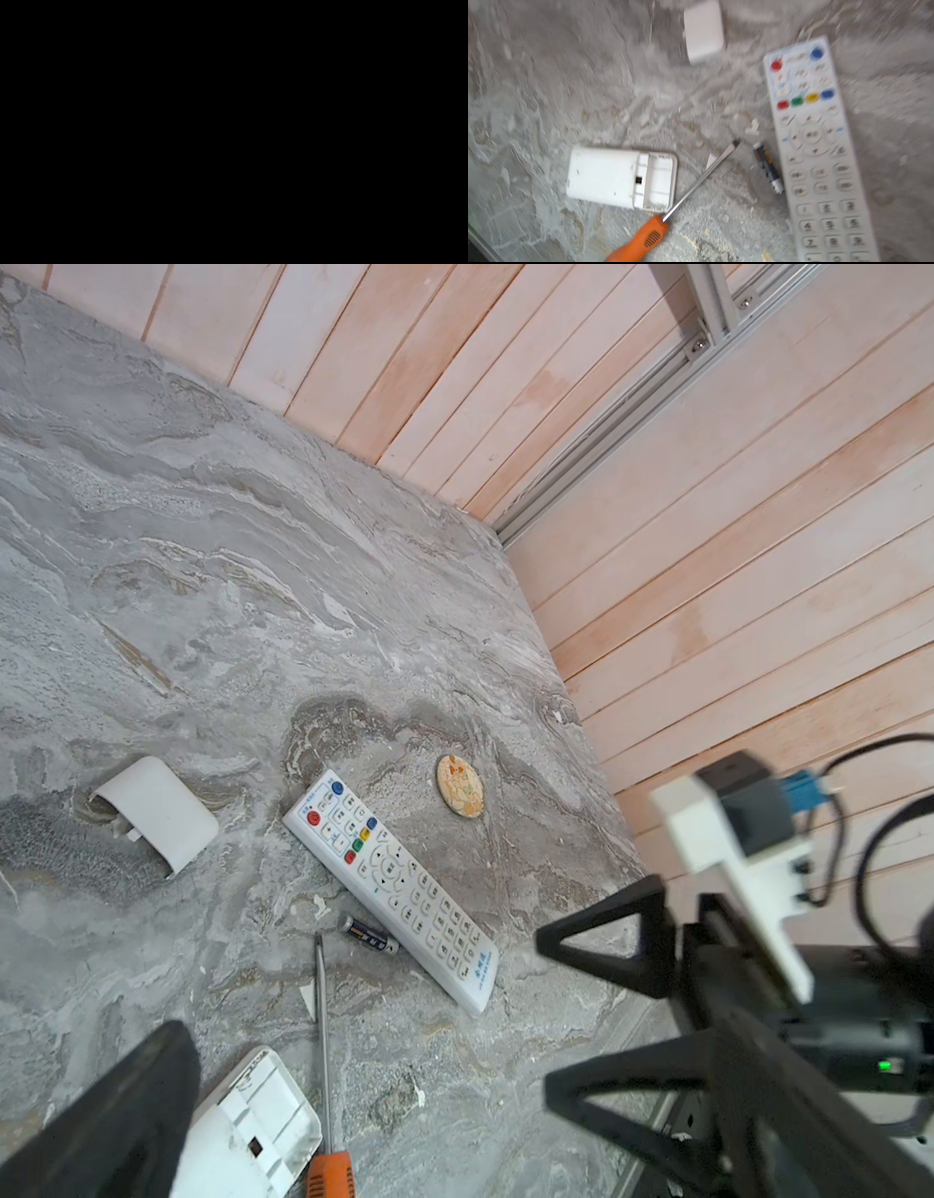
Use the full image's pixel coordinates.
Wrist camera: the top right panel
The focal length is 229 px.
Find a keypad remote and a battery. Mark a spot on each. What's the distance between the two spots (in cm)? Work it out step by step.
Keypad remote: at (826, 166), depth: about 16.2 cm
Battery: at (768, 168), depth: about 18.7 cm
Difference across the image: about 3.3 cm
Depth difference = 18.7 - 16.2 = 2.5 cm
Straight-line distance = sqrt(difference across the image^2 + depth difference^2) = sqrt(3.3^2 + 2.5^2) = 4.1 cm
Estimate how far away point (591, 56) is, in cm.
28.6
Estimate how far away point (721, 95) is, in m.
0.219
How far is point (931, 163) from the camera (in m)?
0.158
